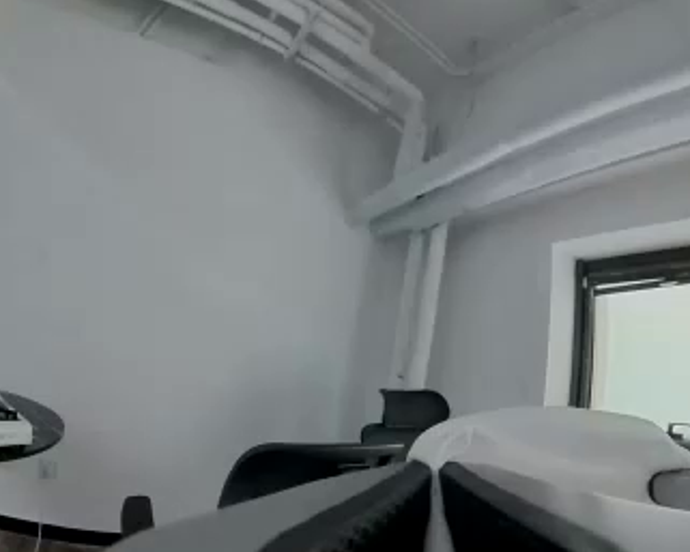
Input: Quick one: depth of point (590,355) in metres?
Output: 1.27 m
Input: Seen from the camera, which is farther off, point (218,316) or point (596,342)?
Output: point (218,316)
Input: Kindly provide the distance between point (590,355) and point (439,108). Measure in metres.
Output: 2.12 m
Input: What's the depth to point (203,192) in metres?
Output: 1.79 m
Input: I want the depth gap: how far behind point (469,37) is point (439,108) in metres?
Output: 0.38 m
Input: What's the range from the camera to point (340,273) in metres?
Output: 2.13 m
